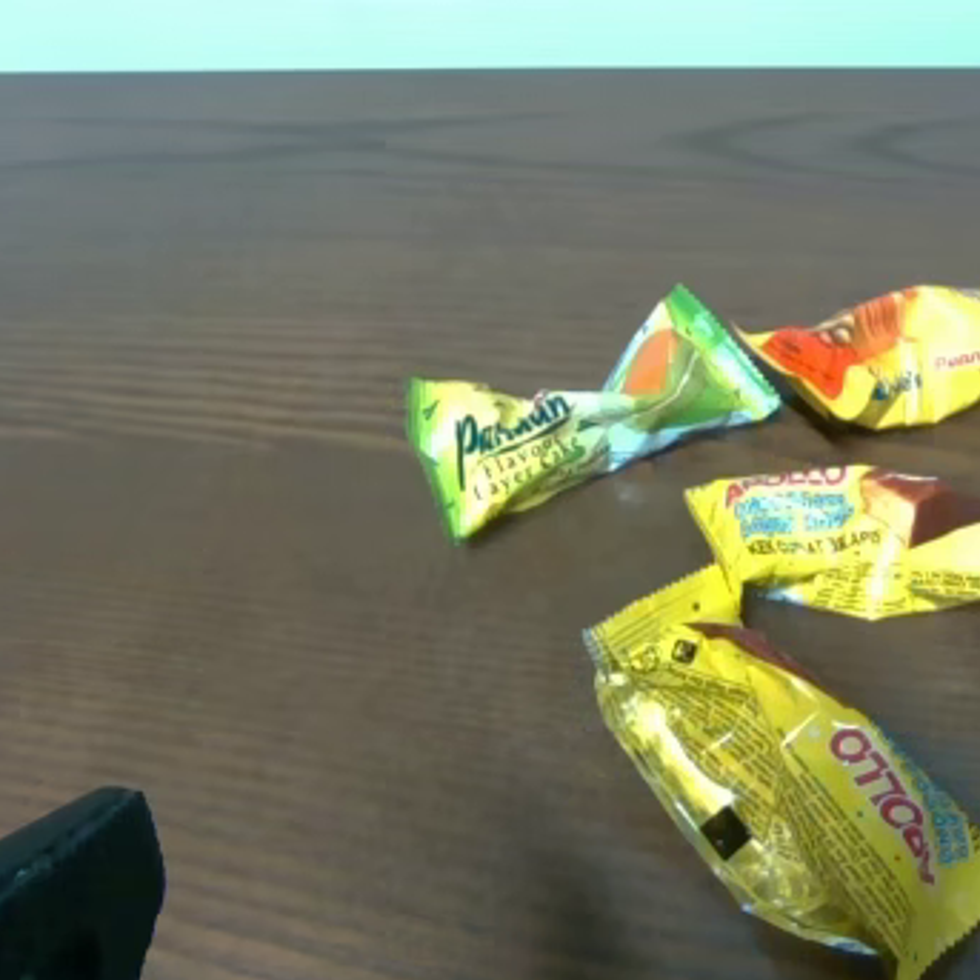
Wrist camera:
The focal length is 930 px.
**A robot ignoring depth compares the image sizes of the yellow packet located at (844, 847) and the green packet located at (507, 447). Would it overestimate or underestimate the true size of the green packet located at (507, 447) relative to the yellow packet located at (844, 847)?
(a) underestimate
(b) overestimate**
(a) underestimate

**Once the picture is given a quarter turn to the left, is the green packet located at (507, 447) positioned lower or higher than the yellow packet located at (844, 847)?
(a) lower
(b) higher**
(a) lower

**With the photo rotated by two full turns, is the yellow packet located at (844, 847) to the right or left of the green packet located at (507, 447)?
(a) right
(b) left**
(a) right

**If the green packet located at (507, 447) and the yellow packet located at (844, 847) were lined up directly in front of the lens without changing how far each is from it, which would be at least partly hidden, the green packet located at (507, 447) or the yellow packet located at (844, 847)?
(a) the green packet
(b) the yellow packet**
(a) the green packet

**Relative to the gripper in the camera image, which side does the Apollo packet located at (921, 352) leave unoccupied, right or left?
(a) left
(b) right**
(a) left

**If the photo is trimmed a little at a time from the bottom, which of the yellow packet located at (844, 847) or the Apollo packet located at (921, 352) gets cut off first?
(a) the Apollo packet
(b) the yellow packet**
(b) the yellow packet

